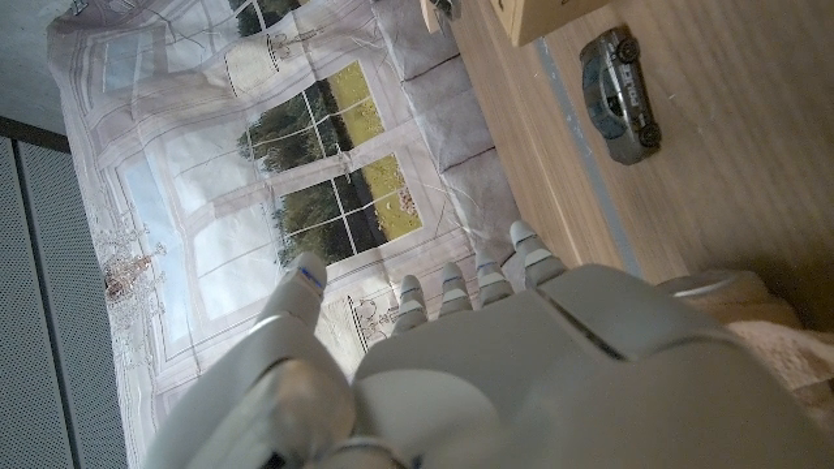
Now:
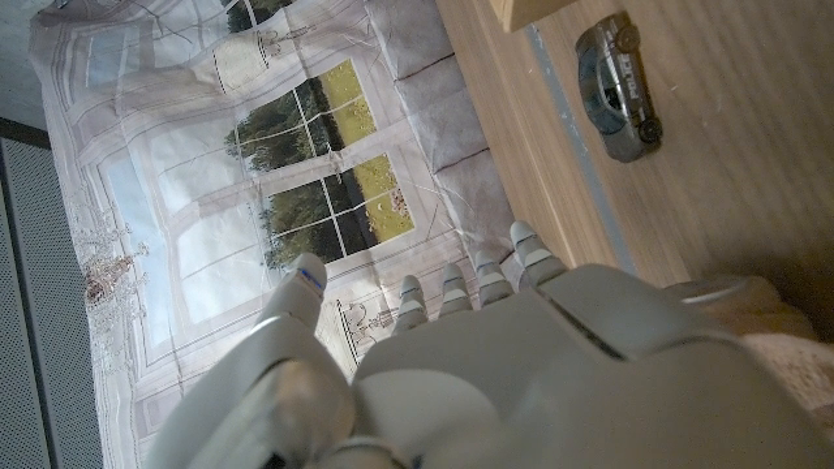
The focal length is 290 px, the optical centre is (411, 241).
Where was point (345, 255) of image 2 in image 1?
[356, 253]
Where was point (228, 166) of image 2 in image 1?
[241, 167]
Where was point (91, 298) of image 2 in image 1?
[111, 296]
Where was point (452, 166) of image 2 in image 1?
[459, 165]
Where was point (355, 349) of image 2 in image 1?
[366, 345]
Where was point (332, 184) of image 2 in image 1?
[342, 184]
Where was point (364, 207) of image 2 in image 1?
[373, 206]
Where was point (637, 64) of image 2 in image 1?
[638, 74]
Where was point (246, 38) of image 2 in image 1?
[256, 42]
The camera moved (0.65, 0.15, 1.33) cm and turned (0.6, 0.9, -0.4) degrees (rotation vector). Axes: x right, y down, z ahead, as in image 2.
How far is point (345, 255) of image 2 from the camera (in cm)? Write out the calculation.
In image 1: (356, 253)
Lens distortion: small
Without the rotation = (356, 253) rotated by (-0.6, -0.9, 0.4) degrees = (351, 256)
Parallax in x = 351 - 345 = 6 px, too small to triangulate
Depth by eye: about 48.9 cm
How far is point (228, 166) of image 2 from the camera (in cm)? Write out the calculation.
In image 1: (241, 167)
Lens distortion: small
Without the rotation = (241, 167) rotated by (-0.6, -0.9, 0.4) degrees = (236, 168)
Parallax in x = 236 - 228 = 8 px, too small to triangulate
Depth by eye: about 53.2 cm
